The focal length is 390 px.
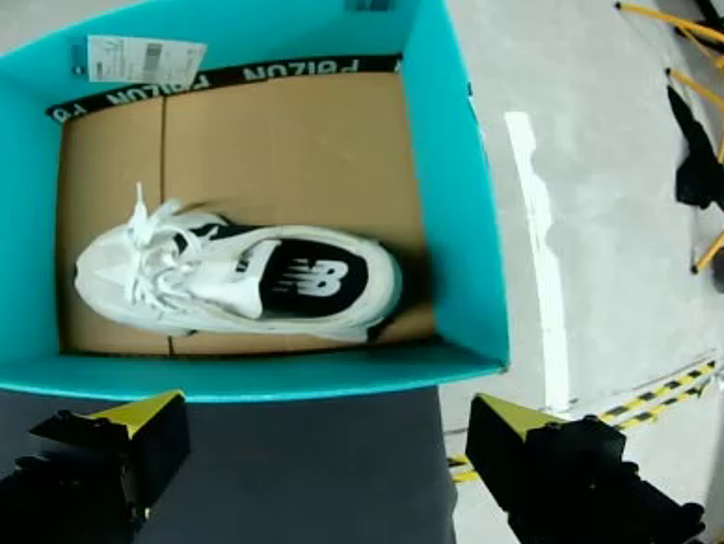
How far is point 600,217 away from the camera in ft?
4.061

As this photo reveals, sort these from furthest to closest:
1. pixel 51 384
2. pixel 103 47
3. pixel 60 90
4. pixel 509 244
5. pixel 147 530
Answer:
pixel 509 244 → pixel 147 530 → pixel 60 90 → pixel 103 47 → pixel 51 384

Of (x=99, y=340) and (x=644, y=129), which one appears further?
(x=644, y=129)

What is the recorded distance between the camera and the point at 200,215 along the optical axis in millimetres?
347

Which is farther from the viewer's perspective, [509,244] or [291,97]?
[509,244]

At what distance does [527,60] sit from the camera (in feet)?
4.108

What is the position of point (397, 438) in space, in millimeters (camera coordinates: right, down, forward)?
(36, 162, 359)

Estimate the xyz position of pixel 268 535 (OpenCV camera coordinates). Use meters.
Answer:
(-0.092, 0.280, 0.342)

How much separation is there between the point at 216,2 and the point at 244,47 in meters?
0.067

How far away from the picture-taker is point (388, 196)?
368 millimetres

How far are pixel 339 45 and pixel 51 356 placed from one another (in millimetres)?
423

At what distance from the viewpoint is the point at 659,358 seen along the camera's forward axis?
48.40 inches

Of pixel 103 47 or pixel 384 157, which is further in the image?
pixel 384 157

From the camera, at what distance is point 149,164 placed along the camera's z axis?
13.84 inches

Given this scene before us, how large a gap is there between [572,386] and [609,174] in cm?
78.7

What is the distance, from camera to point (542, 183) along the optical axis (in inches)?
48.22

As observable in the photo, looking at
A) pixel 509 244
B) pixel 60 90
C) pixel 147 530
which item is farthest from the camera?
pixel 509 244

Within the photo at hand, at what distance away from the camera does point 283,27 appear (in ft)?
0.918

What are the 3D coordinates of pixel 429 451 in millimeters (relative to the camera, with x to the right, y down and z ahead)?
(69, 179, 361)

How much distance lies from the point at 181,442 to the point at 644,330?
5.335 ft

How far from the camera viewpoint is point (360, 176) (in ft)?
1.207

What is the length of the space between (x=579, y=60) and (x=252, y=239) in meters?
1.639

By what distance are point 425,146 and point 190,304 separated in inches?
9.09
